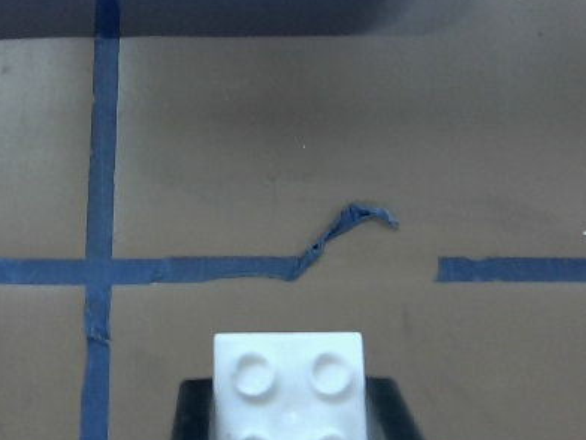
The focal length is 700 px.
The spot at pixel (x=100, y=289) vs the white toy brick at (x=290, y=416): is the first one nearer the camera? No.
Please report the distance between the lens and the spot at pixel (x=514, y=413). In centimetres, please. Depth: 28.2 cm.
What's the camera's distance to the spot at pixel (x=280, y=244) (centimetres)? The depth is 27.8 cm.
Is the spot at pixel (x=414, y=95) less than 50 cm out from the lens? Yes.
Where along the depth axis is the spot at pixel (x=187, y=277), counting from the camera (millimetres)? Around 269 mm.
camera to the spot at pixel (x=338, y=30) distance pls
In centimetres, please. Looks like 30.0 cm.
